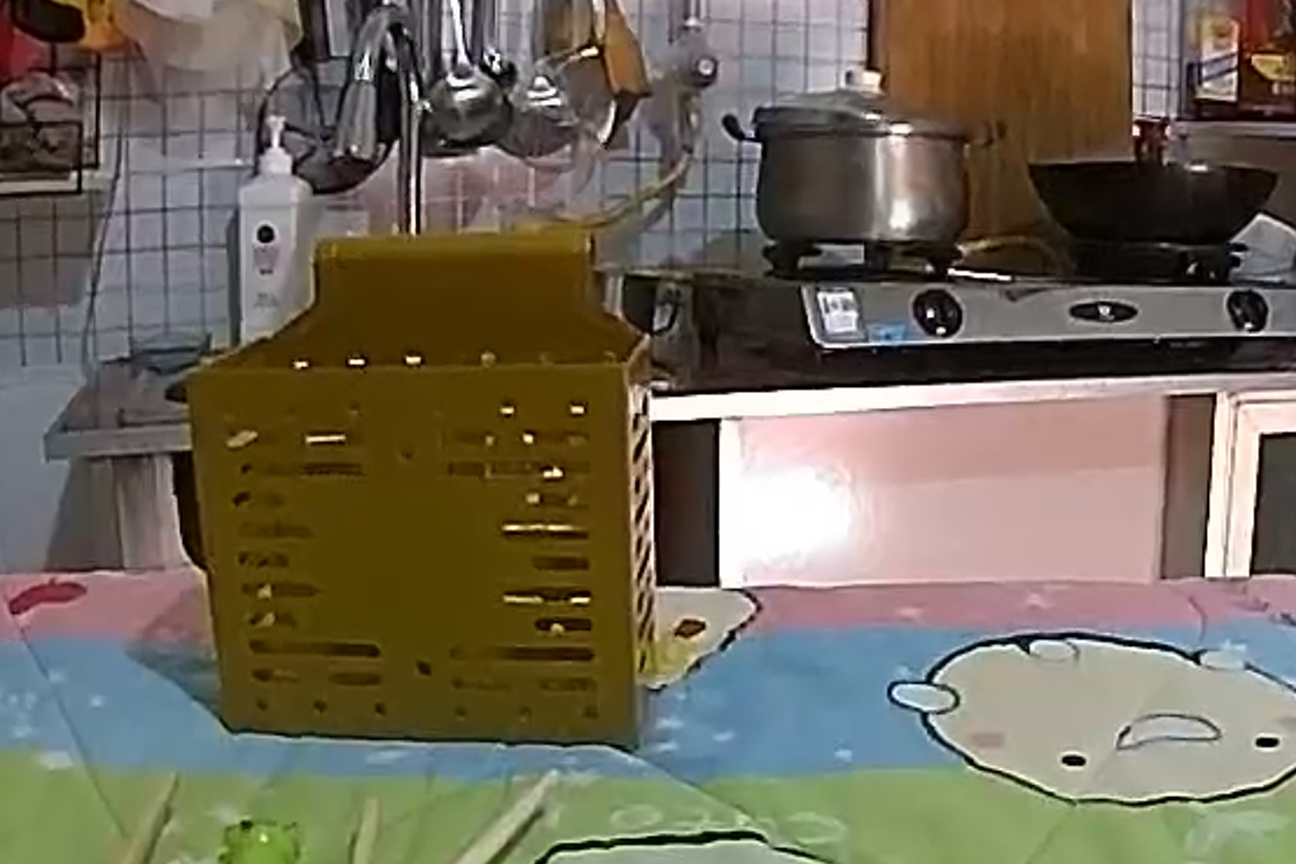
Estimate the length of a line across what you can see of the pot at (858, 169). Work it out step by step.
Actual size ≈ 23.0 cm
Opposite edges: (760, 158), (965, 158)
Size in the image = 965 − 760 = 205 px
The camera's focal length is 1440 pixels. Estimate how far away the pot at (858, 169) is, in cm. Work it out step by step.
Depth = focal length × actual size / size in the image = 1440 × 23.0 / 205 = 161.6 cm
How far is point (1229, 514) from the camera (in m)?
1.629
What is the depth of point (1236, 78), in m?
2.120
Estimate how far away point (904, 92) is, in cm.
194.7
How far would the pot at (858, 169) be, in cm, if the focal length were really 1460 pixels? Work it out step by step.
Depth = focal length × actual size / size in the image = 1460 × 23.0 / 205 = 163.8 cm
